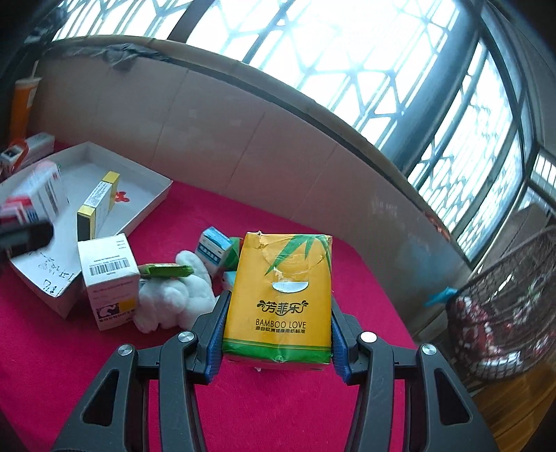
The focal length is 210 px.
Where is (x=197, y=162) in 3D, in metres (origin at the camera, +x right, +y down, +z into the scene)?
(-0.174, -0.176, 0.444)

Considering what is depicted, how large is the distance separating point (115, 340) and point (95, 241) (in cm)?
9.9

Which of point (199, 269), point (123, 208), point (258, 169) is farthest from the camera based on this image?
point (258, 169)

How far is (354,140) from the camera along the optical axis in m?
0.535

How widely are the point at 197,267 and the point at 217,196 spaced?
0.298 metres

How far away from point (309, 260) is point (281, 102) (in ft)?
1.534

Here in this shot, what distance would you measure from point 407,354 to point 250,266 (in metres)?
0.090

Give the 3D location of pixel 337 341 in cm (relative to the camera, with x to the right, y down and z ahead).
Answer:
(2.7, 4.3, 8.1)

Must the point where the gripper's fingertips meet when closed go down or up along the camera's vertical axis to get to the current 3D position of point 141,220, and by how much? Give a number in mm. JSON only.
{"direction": "up", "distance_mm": 67}

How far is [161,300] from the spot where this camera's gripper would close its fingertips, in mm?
113

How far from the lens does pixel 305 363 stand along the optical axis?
0.268ft

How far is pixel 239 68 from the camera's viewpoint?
0.357 meters

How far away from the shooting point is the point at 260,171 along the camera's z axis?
0.491m

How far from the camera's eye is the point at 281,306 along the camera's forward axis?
9.7cm

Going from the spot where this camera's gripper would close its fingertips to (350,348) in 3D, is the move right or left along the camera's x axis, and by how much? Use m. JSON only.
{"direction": "right", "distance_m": 0.029}

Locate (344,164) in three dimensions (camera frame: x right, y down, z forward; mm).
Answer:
(188, -201, 524)

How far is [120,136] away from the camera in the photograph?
1.153 ft

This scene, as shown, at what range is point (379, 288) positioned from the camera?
1.754 feet

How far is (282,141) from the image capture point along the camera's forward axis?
0.458 m

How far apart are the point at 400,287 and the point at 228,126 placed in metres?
1.103

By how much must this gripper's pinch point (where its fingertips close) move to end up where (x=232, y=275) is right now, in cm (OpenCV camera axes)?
(-5.6, 0.9, 14.7)

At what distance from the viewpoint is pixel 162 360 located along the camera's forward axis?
0.062m

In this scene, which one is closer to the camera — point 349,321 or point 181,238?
point 349,321

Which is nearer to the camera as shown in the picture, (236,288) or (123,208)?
(236,288)

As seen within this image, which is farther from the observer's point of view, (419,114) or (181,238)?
(419,114)

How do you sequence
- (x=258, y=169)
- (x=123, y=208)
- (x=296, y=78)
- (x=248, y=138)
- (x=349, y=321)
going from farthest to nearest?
(x=296, y=78)
(x=258, y=169)
(x=248, y=138)
(x=123, y=208)
(x=349, y=321)

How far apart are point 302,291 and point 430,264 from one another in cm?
121.3
